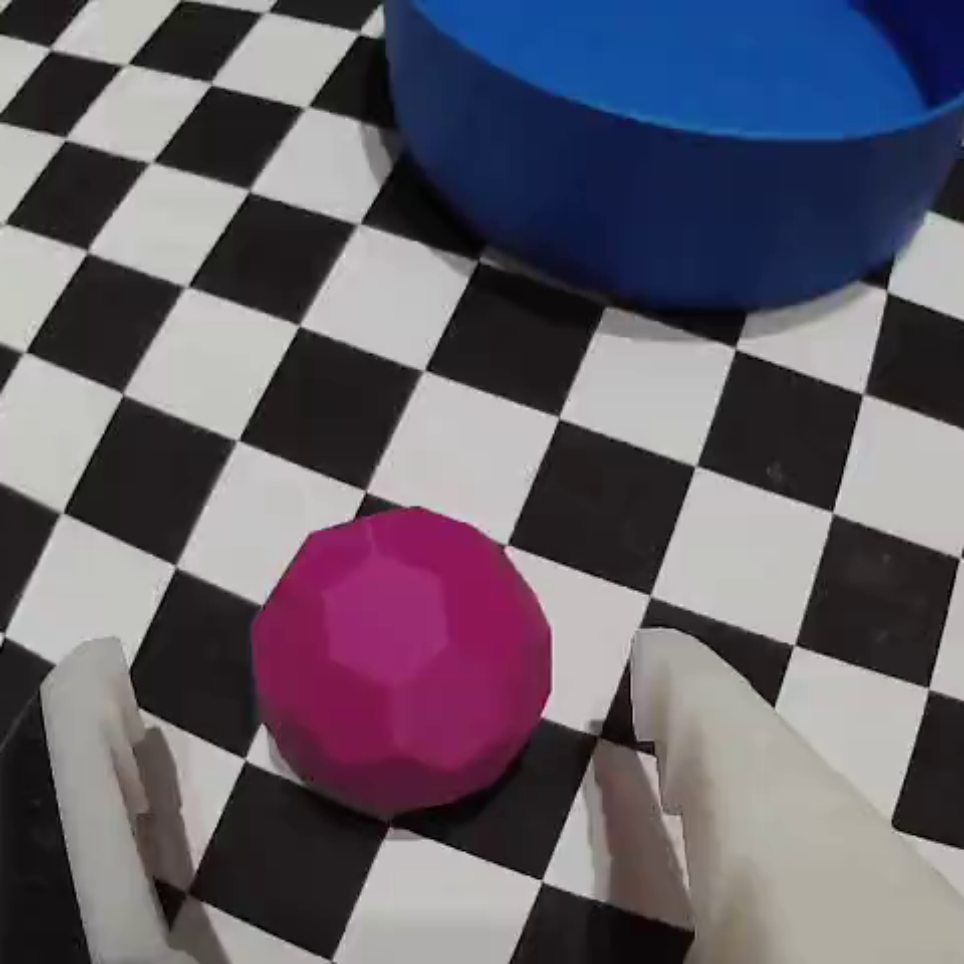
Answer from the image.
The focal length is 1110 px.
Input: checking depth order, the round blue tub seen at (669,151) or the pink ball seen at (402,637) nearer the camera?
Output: The pink ball
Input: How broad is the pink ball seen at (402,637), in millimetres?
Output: ~33 mm
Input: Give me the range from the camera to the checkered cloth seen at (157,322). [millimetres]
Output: ~158 mm
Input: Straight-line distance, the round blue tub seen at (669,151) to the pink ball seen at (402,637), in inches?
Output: ~2.6 in
